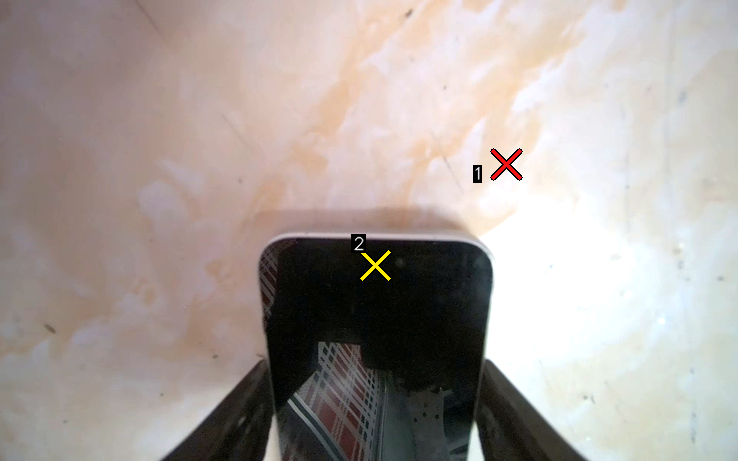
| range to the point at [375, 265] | 3.1 inches |
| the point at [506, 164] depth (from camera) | 3.0 inches |
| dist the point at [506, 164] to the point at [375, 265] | 1.9 inches |
